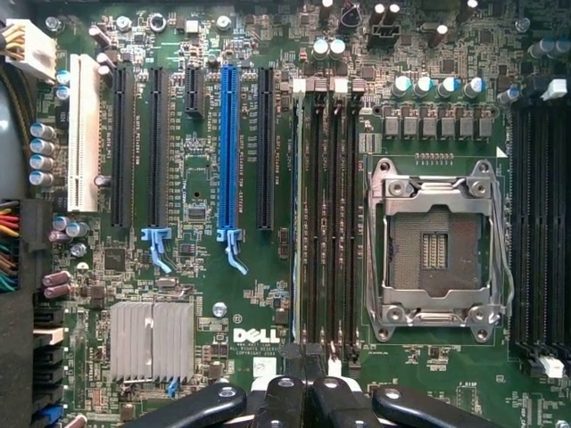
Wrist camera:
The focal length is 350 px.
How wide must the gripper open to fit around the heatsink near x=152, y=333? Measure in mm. 45 millimetres.
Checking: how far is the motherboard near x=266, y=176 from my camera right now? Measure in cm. 19.4 centimetres.
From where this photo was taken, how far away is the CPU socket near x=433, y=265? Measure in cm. 19.8 centimetres.
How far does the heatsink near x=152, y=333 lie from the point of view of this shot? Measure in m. 0.195 metres.
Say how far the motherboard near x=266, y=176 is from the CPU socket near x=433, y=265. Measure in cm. 10.6 centimetres.
